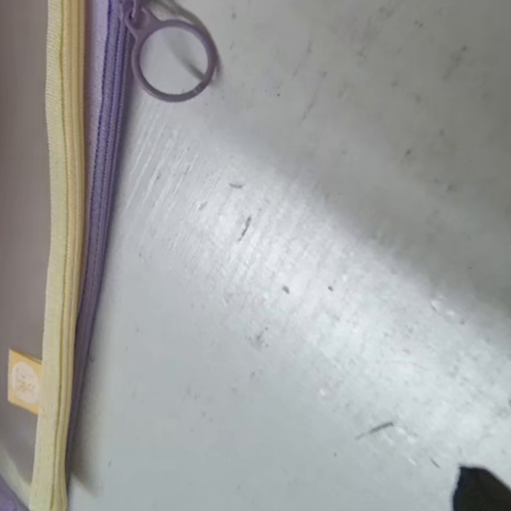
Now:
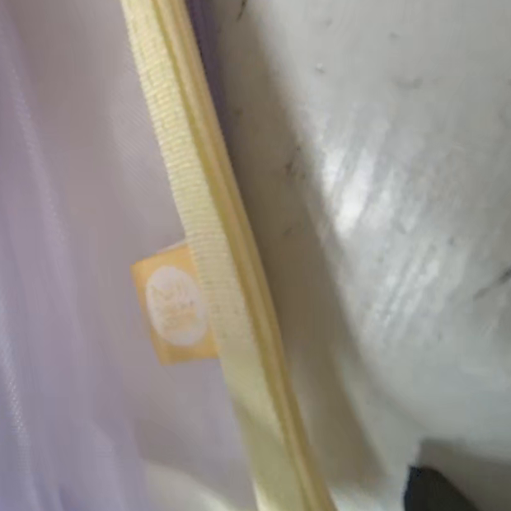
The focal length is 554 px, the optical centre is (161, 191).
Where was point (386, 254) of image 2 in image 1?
[310, 404]
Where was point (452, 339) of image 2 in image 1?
[341, 459]
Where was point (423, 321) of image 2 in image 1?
[326, 445]
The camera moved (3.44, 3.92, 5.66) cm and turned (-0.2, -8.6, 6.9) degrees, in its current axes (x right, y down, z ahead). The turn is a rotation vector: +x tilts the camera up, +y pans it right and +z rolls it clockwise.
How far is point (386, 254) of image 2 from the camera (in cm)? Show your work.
In image 1: (310, 404)
Lens distortion: small, but non-square pixels can throw off triangulation
Depth ≈ 9.3 cm
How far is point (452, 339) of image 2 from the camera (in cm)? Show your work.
In image 1: (341, 459)
Lens distortion: small, but non-square pixels can throw off triangulation
Depth ≈ 8.8 cm
